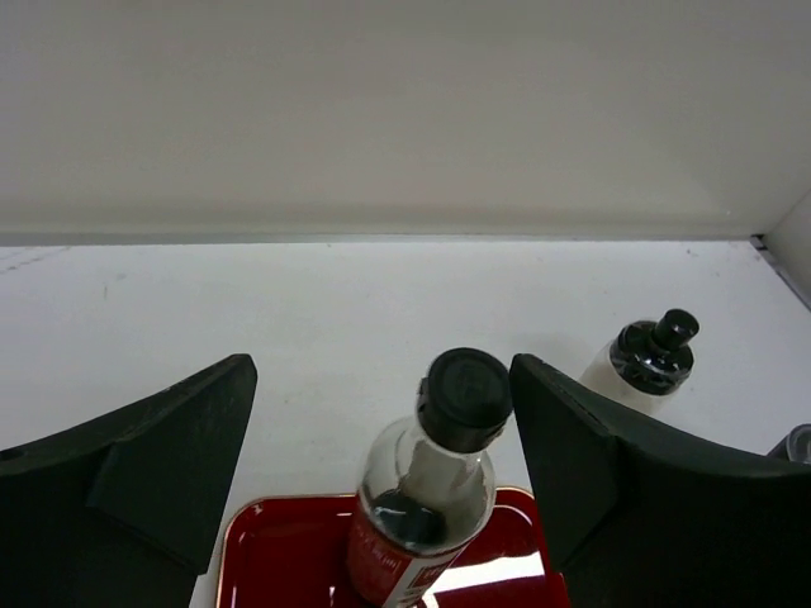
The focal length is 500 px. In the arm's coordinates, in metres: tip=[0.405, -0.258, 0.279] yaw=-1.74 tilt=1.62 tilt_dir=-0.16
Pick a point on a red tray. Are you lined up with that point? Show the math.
Red tray: pixel (285, 544)
Going straight down, the gripper lands at: (329, 583)
Error right in the picture ≈ -0.034 m
Error up in the picture ≈ 0.025 m
Picture right, in the arm's axes = (cos(yaw), sin(yaw)) = (cos(-1.74), sin(-1.74)) = (-0.168, -0.986)
Picture up, in the arm's axes = (-sin(yaw), cos(yaw)) = (0.986, -0.168)
Move = error right × picture right + error up × picture up = -0.034 × (-0.168, -0.986) + 0.025 × (0.986, -0.168) = (0.030, 0.029) m
Goal = tip + move = (0.405, -0.258) + (0.030, 0.029) = (0.435, -0.229) m
Distance to move = √(0.030² + 0.029²) = 0.042 m
Lined up (within 0.02 m)? 0.042 ≥ 0.02, so no
